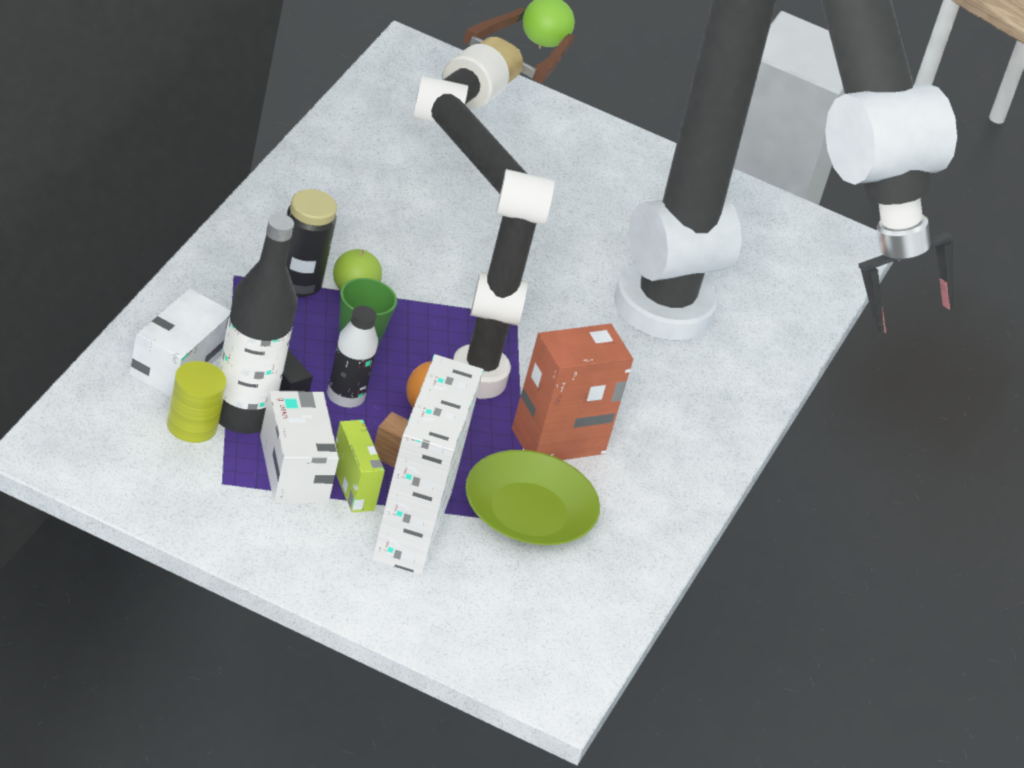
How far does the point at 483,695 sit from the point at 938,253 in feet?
2.393

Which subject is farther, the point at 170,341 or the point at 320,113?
the point at 320,113

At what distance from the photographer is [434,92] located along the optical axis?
14.127ft

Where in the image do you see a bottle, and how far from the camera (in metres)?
[258,332], 4.052 metres

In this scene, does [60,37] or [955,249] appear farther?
[955,249]

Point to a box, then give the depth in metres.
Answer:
(299, 447), 4.046 metres

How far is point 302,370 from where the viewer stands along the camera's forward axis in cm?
422.3

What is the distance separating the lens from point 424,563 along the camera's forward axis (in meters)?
4.022

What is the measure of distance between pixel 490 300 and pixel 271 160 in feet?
1.676

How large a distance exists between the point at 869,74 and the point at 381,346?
79.9cm

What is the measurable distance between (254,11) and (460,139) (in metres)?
0.714

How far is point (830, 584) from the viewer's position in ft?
16.983

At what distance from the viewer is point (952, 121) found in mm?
3843

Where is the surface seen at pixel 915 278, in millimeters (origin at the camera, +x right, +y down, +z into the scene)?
(680, -178, 5793)

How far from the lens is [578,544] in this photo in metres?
4.131

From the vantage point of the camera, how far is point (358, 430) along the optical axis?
4.101 metres

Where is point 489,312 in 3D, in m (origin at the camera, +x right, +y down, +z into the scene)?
(-0.028, -0.088, 4.211)

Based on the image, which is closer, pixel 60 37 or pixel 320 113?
pixel 60 37

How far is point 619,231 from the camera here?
15.124 feet
